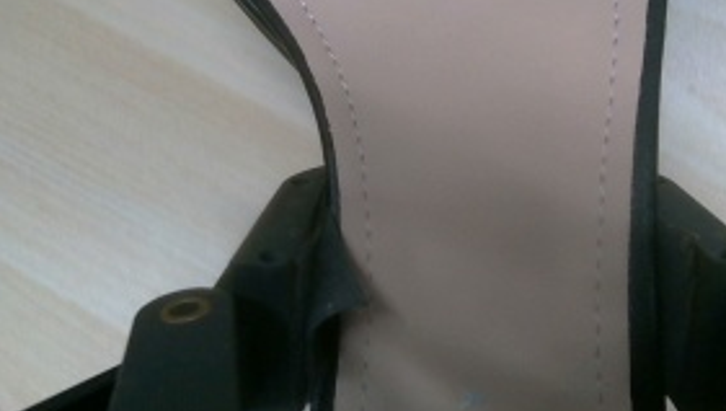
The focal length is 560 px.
1. From the camera's point of view, which is nearer: point (21,117) or the tan insole located at (481,115)?
Closer: the tan insole located at (481,115)
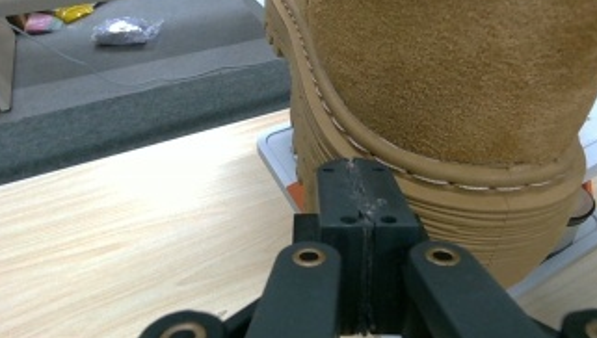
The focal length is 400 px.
2. From the camera's point of view, which is nearer: point (359,207) or point (66,331)?
Closer: point (359,207)
